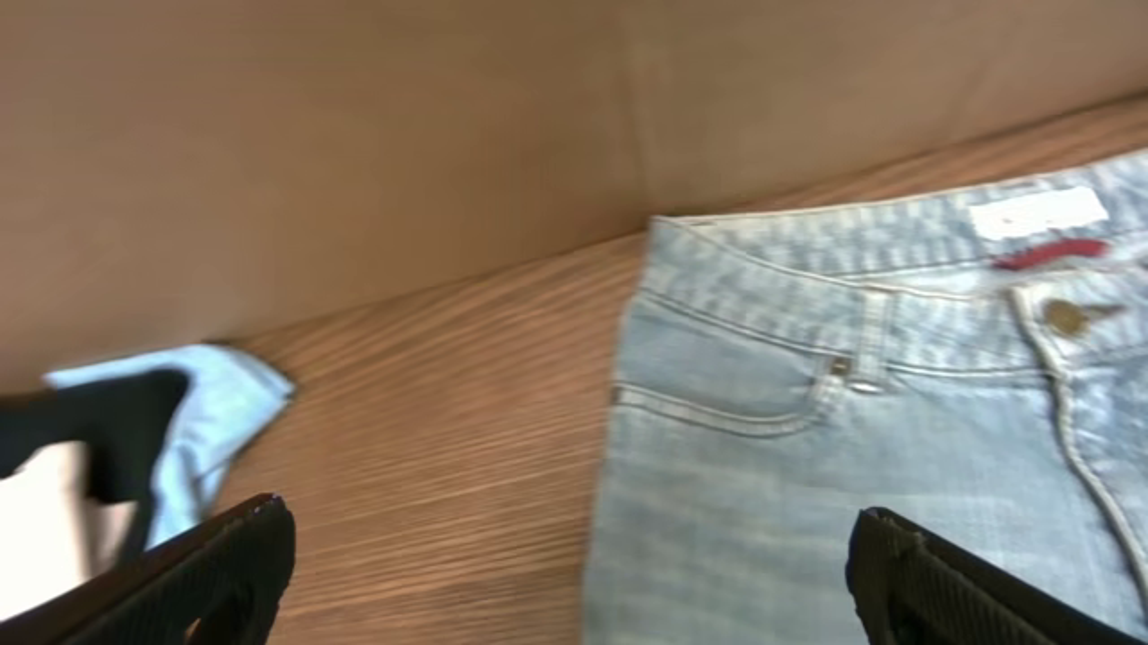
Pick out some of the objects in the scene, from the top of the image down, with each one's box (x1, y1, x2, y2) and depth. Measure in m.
1. light blue cloth: [583, 154, 1148, 645], 0.268 m
2. light blue cloth: [45, 344, 294, 548], 0.342 m
3. black cloth: [0, 371, 188, 563], 0.343 m
4. white cloth: [0, 443, 91, 620], 0.297 m

